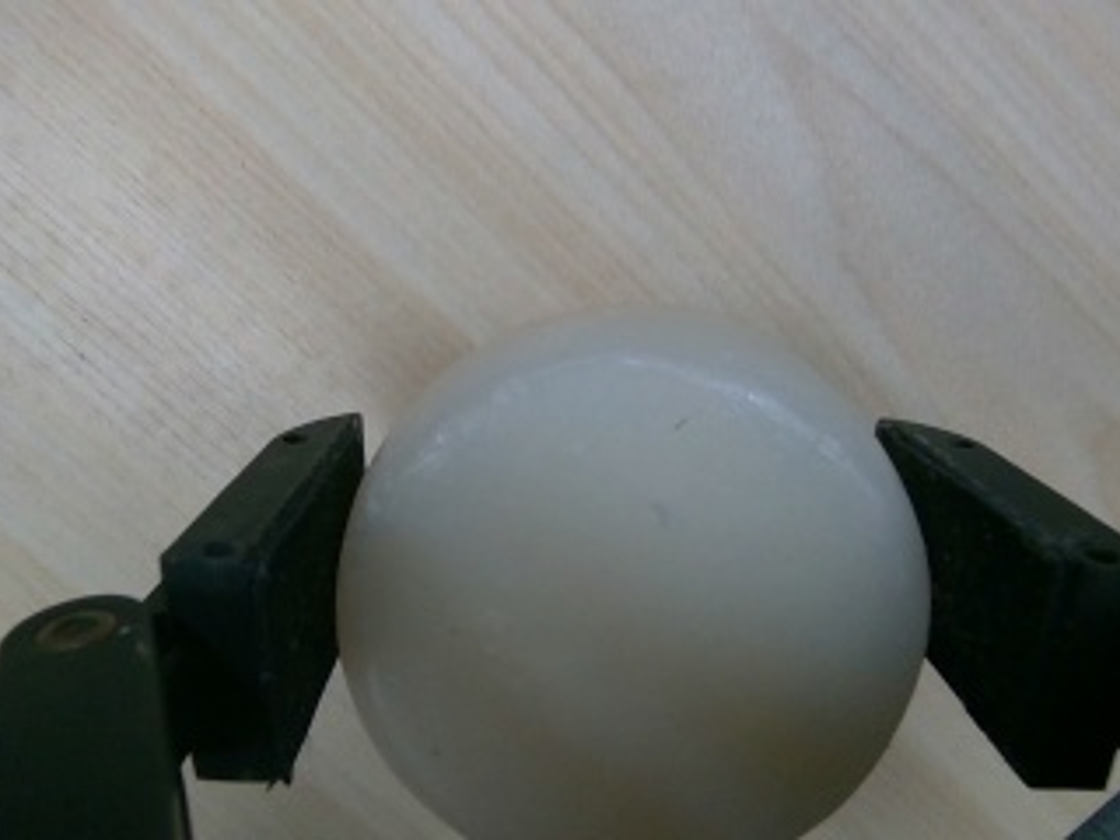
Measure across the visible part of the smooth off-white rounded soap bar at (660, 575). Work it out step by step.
Actual size ≈ 6.3 cm
Edge pixels: (341, 575), (925, 575)
Apparent size = 925 - 341 = 584 px
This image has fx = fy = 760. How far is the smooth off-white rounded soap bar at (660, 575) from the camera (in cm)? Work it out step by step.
Distance = focal length × actual size / apparent size = 760 × 6.3 / 584 = 8.2 cm
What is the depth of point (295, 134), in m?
0.123
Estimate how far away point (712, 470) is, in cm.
7.6
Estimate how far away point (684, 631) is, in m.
0.077
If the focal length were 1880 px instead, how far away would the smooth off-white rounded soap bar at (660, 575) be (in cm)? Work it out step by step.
Distance = focal length × actual size / apparent size = 1880 × 6.3 / 584 = 20.3 cm
